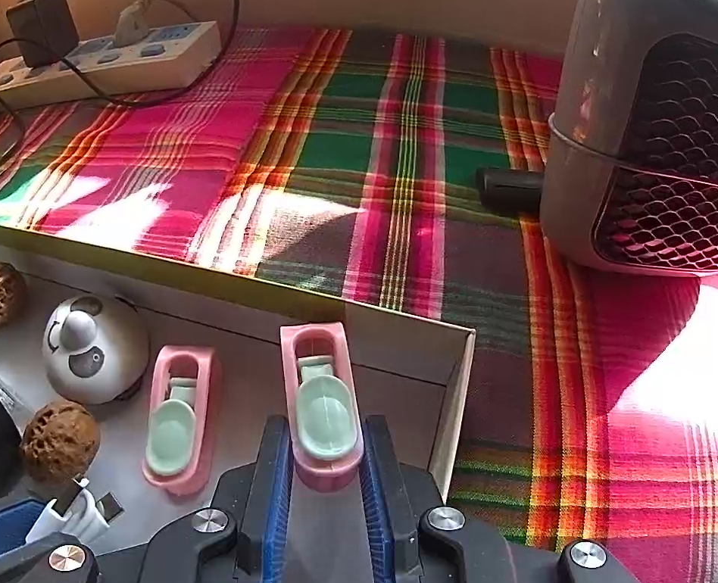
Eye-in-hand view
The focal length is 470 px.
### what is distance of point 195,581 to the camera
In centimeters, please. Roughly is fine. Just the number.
6

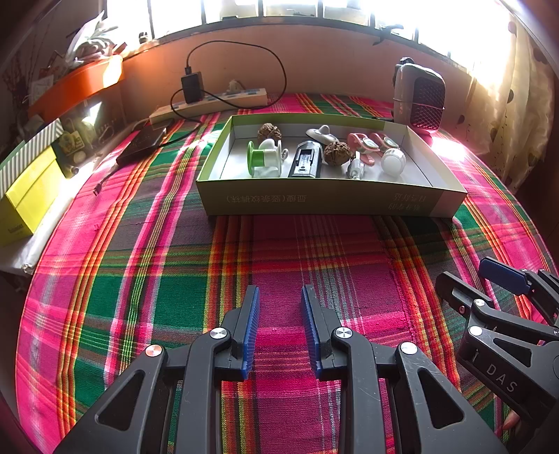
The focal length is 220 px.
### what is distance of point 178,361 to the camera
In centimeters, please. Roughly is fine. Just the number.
7

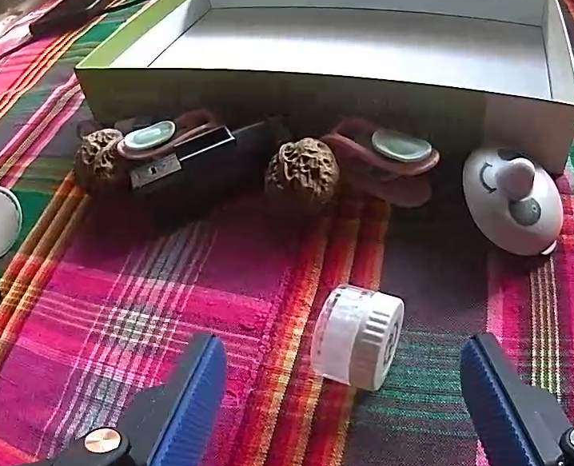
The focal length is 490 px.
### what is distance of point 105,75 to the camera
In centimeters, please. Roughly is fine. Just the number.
23

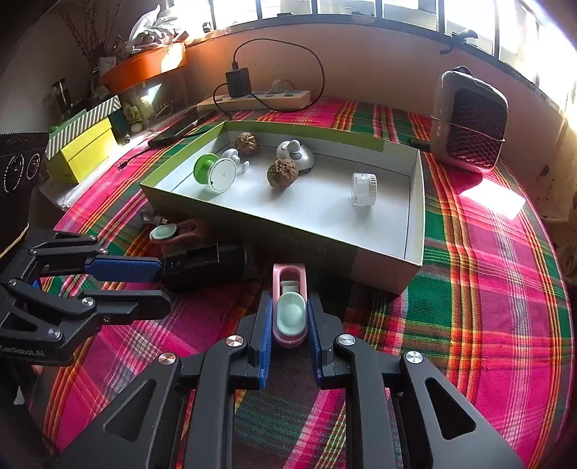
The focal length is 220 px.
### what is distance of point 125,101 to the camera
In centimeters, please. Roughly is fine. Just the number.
40

